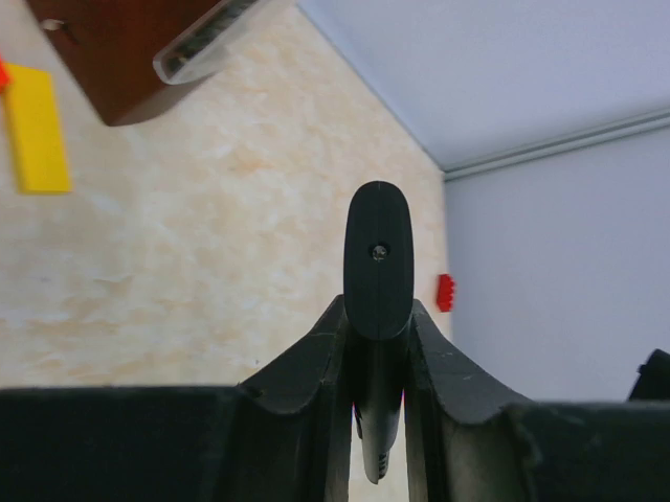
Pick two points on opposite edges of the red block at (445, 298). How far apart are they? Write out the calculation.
Actual size ≈ 6.9 cm
Opposite edges: (444, 312), (447, 274)
Size in pixels = √((447 - 444)² + (312 - 274)²) = 38 px
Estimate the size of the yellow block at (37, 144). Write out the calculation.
Actual size ≈ 7.6 cm
Opposite edges: (24, 67), (46, 193)
Size in pixels = √((46 - 24)² + (193 - 67)²) = 128 px
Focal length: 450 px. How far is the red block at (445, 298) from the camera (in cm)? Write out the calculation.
Distance from the camera = focal length · actual size / size in pixels = 450 · 6.9 / 38 = 81.7 cm
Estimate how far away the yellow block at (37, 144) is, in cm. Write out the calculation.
Distance from the camera = focal length · actual size / size in pixels = 450 · 7.6 / 128 = 26.7 cm
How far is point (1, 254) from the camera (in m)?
0.251
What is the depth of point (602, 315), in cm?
79.1
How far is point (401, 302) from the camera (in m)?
0.095
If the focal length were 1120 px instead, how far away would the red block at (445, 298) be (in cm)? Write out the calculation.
Distance from the camera = focal length · actual size / size in pixels = 1120 · 6.9 / 38 = 203.4 cm
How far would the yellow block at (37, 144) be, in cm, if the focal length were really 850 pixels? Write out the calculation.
Distance from the camera = focal length · actual size / size in pixels = 850 · 7.6 / 128 = 50.5 cm
